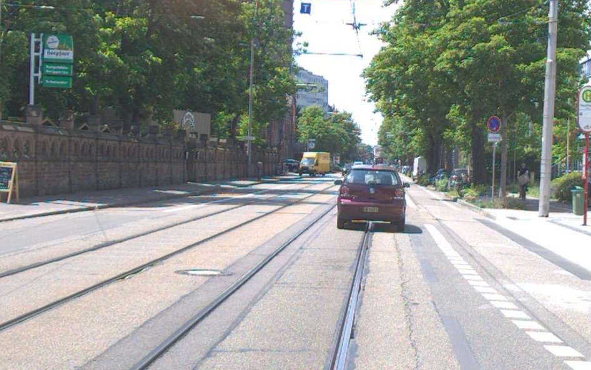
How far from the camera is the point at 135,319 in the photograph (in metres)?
9.69

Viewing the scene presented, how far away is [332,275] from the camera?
13.7 m

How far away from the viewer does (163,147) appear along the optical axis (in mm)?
52934

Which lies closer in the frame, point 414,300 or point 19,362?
point 19,362

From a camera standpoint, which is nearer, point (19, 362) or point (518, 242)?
point (19, 362)

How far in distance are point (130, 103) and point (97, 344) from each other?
4933 centimetres

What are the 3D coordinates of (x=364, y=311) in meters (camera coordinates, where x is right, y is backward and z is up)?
(0.73, -10.51, -1.26)

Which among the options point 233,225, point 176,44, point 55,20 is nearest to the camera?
point 233,225

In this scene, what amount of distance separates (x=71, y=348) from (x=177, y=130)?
5078 cm

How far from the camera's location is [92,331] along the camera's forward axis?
895 cm

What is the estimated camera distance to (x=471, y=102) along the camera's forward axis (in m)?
40.8

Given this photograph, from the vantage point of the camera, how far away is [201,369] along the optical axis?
7425mm

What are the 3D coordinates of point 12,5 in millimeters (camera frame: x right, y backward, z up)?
(-10071, -36739, 6128)

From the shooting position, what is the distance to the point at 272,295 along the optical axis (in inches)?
452

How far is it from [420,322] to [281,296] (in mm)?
2324

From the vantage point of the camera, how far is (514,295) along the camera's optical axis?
12139mm

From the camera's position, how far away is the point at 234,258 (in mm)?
15811

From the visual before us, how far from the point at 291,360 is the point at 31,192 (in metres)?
26.9

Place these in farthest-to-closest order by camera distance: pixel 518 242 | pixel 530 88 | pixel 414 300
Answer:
pixel 530 88
pixel 518 242
pixel 414 300

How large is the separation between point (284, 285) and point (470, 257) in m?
5.53

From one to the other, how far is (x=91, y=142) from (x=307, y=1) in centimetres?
1264

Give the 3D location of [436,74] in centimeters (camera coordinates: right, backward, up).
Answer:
(677, -4792, 507)

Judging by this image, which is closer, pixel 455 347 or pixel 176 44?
pixel 455 347
